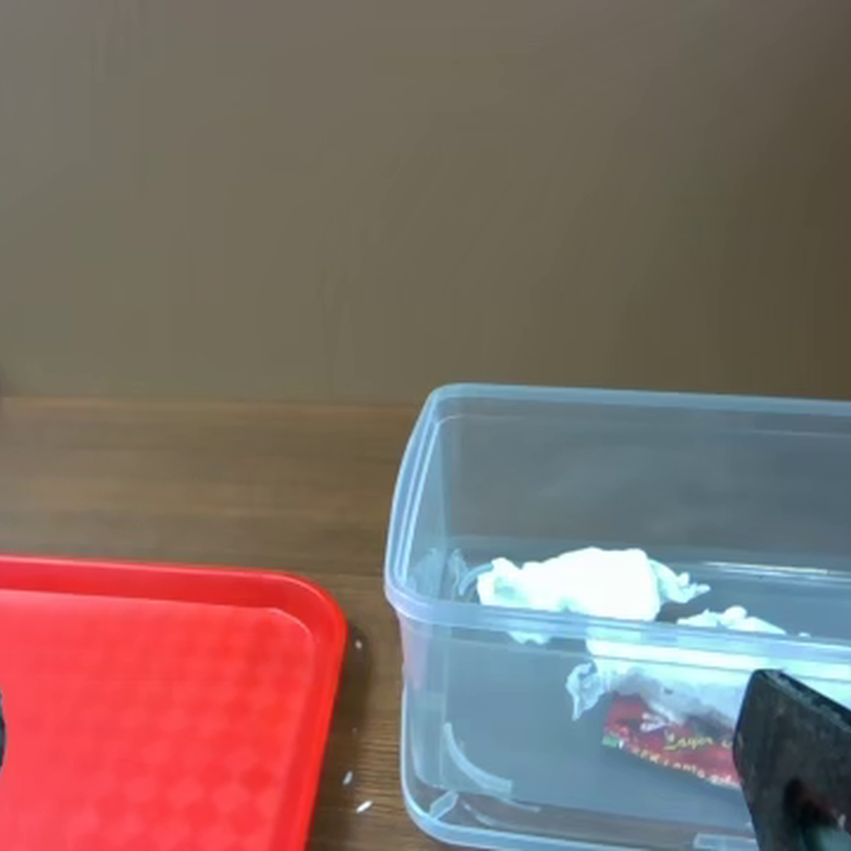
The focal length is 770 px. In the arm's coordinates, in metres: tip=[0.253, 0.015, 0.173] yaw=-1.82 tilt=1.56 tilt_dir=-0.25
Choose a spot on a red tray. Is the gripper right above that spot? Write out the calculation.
Red tray: pixel (164, 665)
Where the gripper would land: below the picture
Gap right in the picture ≈ -0.100 m
Gap up in the picture ≈ 0.207 m
Picture right, in the arm's axes = (cos(yaw), sin(yaw)) = (cos(-1.82), sin(-1.82)) = (-0.247, -0.969)
Picture up, in the arm's axes = (-sin(yaw), cos(yaw)) = (0.969, -0.247)
Move = gap right × picture right + gap up × picture up = -0.100 × (-0.247, -0.969) + 0.207 × (0.969, -0.247) = (0.225, 0.046) m
Goal = tip + move = (0.253, 0.015) + (0.225, 0.046) = (0.478, 0.061) m
Length of the move = √(0.225² + 0.046²) = 0.230 m
Lined up (within 0.02 m)? 0.230 ≥ 0.02, so no
